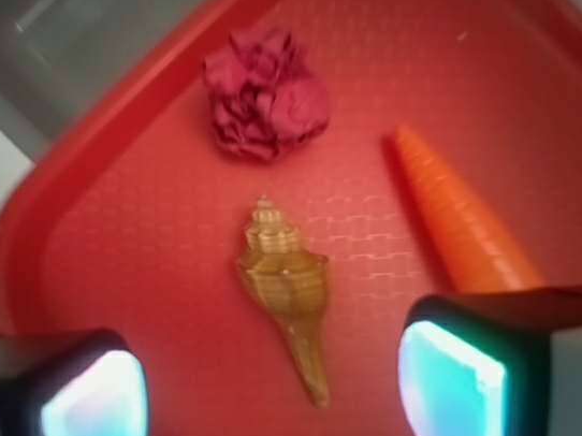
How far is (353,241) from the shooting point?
0.485 ft

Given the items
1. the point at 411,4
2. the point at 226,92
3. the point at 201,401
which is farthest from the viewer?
the point at 411,4

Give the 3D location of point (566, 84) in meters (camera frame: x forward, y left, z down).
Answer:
(0.167, -0.135, -0.065)

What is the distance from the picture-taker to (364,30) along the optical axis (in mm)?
161

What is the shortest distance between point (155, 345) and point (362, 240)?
0.094m

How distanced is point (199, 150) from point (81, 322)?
85mm

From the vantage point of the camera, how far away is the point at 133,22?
168mm

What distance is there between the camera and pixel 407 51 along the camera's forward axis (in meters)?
0.161

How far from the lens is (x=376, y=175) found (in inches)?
5.99

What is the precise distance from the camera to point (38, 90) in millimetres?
157

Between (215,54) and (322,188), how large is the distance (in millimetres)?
66

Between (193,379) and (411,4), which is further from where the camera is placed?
(411,4)

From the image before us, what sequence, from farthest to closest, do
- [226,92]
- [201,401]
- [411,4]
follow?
[411,4]
[201,401]
[226,92]

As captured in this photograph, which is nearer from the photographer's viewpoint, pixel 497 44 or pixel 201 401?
pixel 201 401

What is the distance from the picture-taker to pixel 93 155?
0.447 feet

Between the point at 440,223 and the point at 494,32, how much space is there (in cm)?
10.4

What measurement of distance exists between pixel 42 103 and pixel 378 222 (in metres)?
0.163

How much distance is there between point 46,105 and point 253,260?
12.7 centimetres

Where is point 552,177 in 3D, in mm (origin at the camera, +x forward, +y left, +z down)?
(159, -120, -19)

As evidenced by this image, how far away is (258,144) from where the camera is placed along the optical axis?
0.134m

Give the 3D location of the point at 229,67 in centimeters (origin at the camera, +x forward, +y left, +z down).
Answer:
(11.5, 2.0, -4.9)

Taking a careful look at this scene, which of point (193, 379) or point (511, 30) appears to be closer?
point (193, 379)

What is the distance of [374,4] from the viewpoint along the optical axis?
16.3 centimetres
